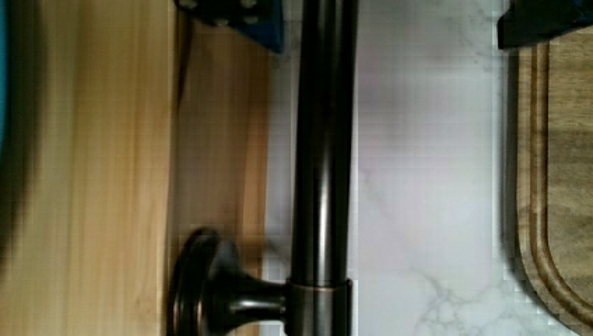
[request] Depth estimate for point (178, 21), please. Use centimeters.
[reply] 12.7 centimeters.
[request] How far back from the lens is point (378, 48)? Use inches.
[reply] 9.7 inches.
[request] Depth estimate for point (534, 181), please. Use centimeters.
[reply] 21.7 centimeters.
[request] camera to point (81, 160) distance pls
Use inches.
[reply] 5.0 inches.
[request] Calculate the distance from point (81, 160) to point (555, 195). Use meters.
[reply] 0.211 meters.
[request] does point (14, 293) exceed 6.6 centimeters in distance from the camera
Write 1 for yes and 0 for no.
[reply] 1
